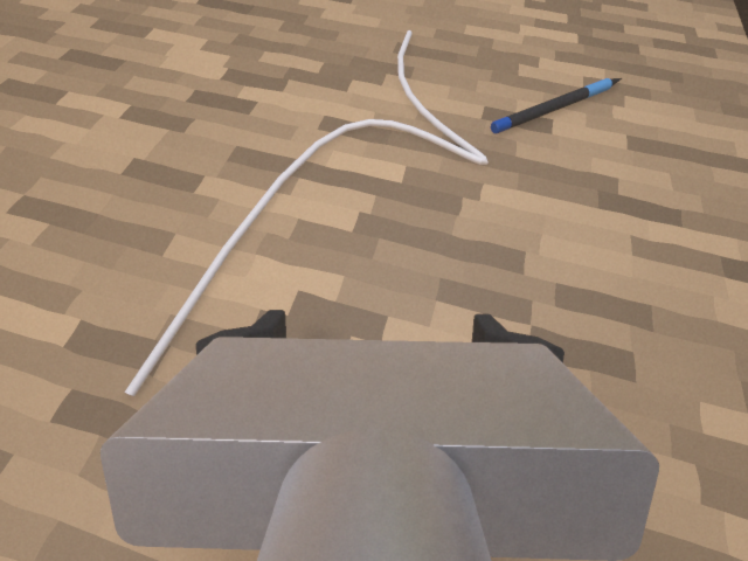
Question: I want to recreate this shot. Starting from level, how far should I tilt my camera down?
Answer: 61°

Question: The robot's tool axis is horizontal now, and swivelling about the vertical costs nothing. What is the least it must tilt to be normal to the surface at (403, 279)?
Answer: 90°

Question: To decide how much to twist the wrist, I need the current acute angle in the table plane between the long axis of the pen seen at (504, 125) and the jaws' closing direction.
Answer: 30°

